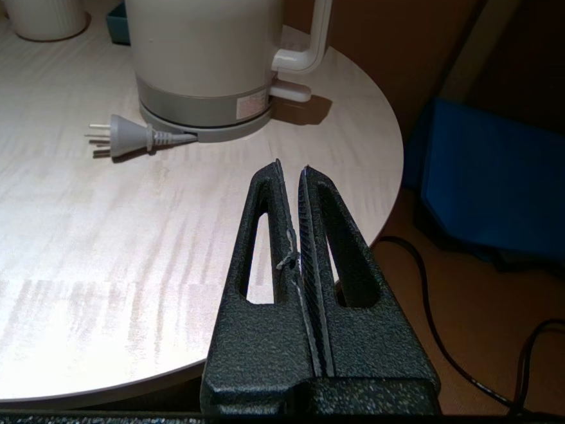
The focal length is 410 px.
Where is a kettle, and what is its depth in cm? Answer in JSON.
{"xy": [202, 4], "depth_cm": 30.5}
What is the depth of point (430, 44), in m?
0.72
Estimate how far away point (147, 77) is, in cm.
36.3
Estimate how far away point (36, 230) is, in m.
0.31
